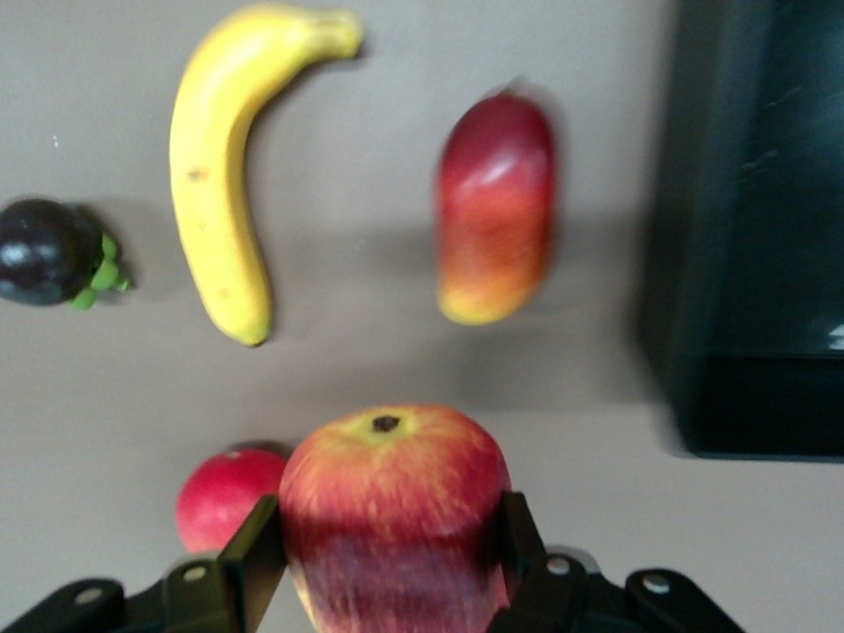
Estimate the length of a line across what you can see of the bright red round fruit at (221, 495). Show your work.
Actual size ≈ 7.5 cm
Endpoints: (181, 538), (265, 450)
Size in the image = √((265 − 181)² + (538 − 450)²) = 122 px
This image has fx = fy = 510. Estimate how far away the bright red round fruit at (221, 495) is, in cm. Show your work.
Depth = focal length × actual size ÷ size in the image = 510 × 7.5 ÷ 122 = 31.4 cm
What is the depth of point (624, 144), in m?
0.278
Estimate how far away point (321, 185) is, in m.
0.299
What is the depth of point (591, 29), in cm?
26.0
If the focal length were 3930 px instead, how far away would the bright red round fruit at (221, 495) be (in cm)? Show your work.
Depth = focal length × actual size ÷ size in the image = 3930 × 7.5 ÷ 122 = 241.6 cm
